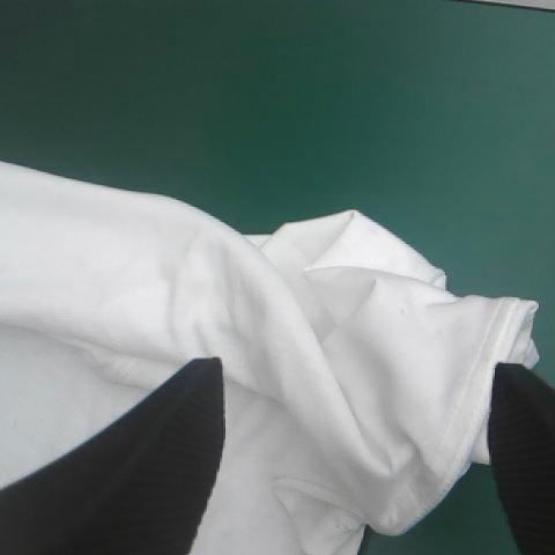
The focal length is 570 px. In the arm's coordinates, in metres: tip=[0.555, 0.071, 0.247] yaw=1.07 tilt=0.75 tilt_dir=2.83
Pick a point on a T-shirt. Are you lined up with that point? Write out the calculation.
T-shirt: at (63, 359)
Going straight down, the gripper lands at: (405, 442)
Offset right in the picture ≈ -0.183 m
Offset up in the picture ≈ 0.040 m
Picture right, in the arm's axes = (cos(yaw), sin(yaw)) = (cos(1.07), sin(1.07)) = (0.480, 0.877)
Picture up, in the arm's axes = (-sin(yaw), cos(yaw)) = (-0.877, 0.480)
Move = offset right × picture right + offset up × picture up = -0.183 × (0.480, 0.877) + 0.040 × (-0.877, 0.480) = (-0.123, -0.141) m
Goal = tip + move = (0.555, 0.071) + (-0.123, -0.141) = (0.432, -0.070) m
Distance to move = √((-0.123)² + (-0.141)²) = 0.187 m
Lined up (within 0.02 m)? 0.187 ≥ 0.02, so no
